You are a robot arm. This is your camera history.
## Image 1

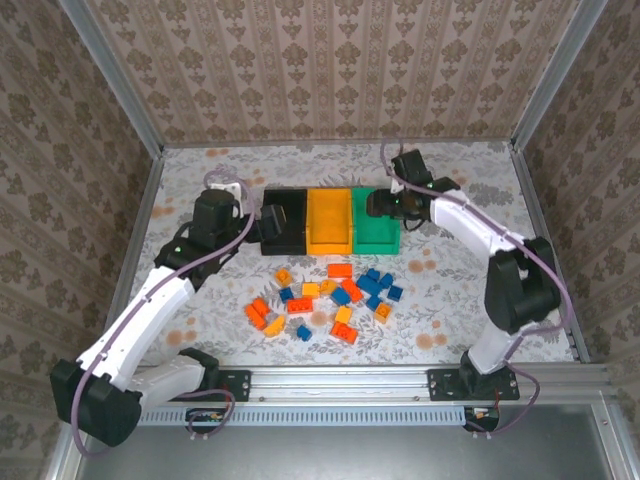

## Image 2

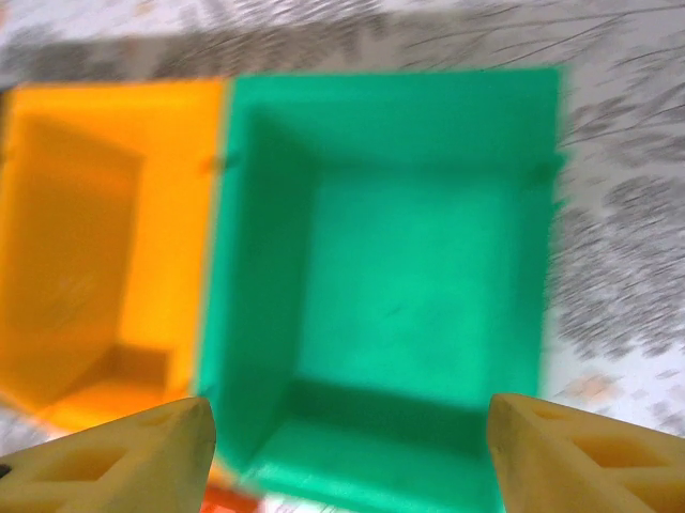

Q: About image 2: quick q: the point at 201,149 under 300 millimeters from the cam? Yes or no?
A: yes
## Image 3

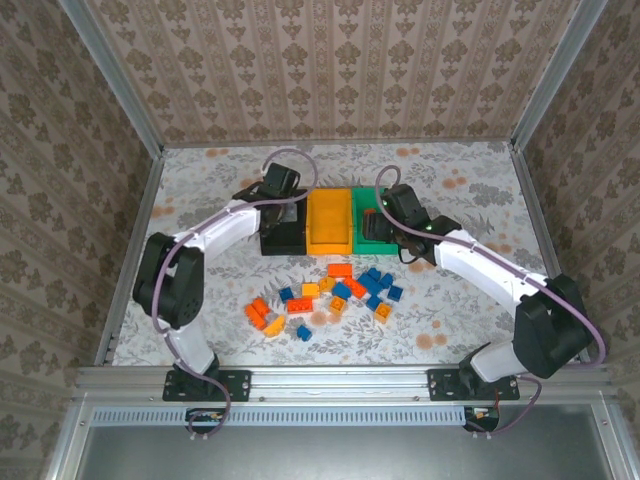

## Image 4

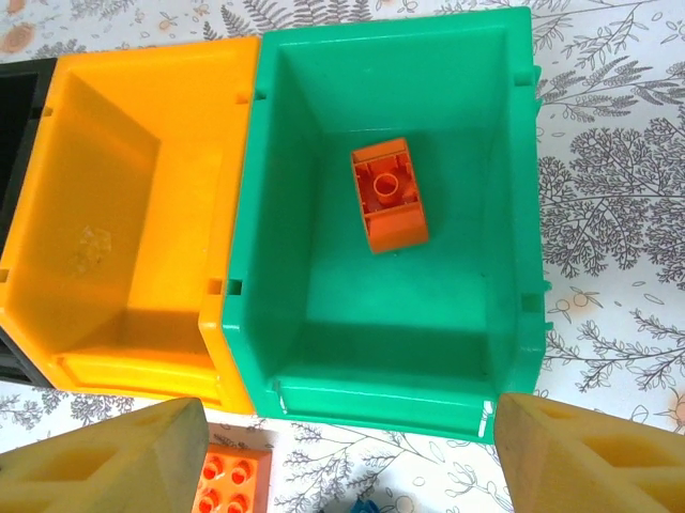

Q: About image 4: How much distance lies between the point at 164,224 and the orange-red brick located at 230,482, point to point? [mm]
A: 162
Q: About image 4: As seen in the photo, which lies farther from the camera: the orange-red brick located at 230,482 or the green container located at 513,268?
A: orange-red brick
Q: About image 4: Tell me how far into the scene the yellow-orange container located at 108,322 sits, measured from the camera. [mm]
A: 251
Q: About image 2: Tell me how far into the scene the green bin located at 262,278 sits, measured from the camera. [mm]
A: 181
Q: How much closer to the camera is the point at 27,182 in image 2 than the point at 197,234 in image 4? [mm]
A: 67
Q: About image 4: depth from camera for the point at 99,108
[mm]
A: 240
